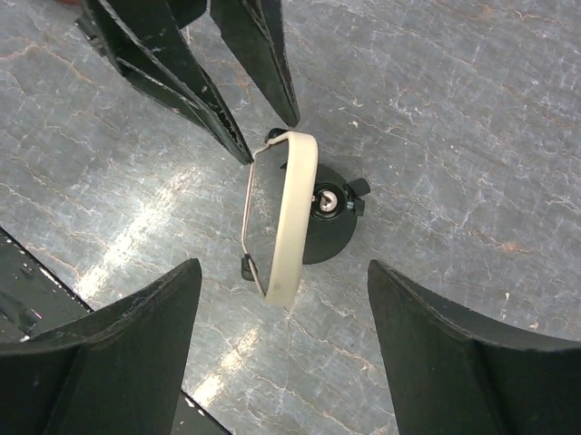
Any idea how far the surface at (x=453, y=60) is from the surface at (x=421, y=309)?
Around 42.0 cm.
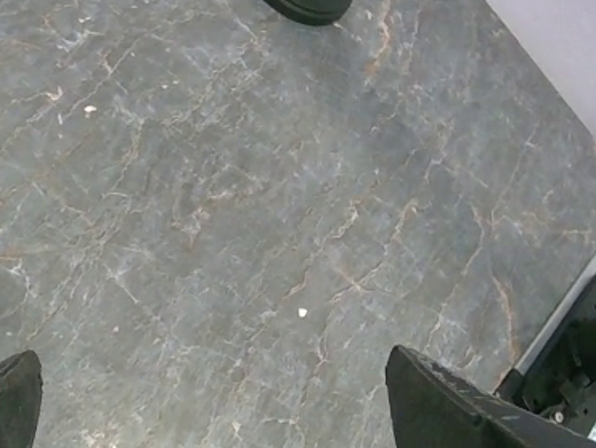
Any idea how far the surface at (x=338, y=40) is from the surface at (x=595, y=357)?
Around 34.8 cm.
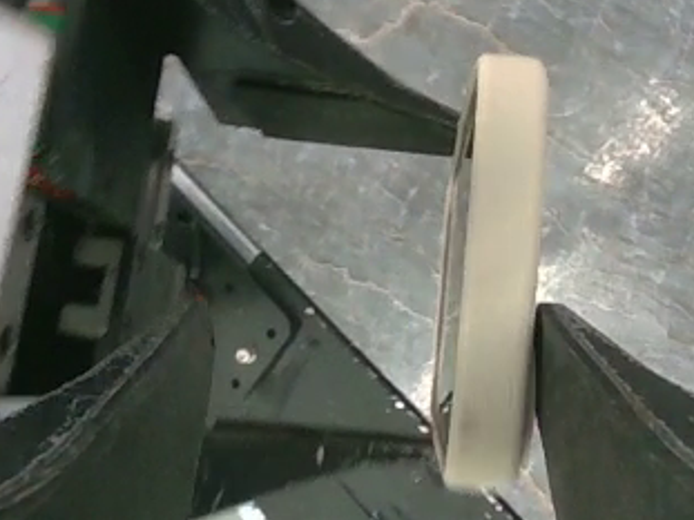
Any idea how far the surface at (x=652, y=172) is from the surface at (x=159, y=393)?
Around 34.3 cm.
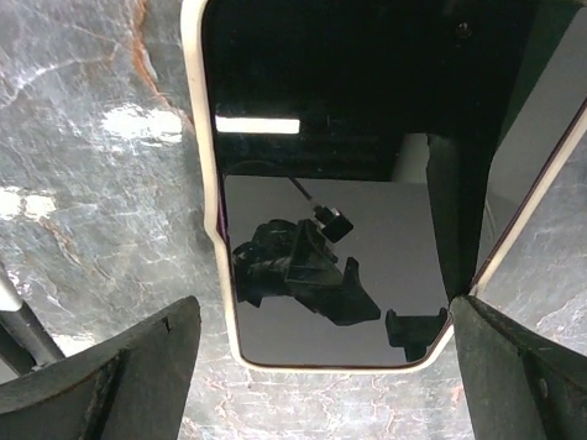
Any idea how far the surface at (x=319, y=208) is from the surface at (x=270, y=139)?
Around 2.3 cm.
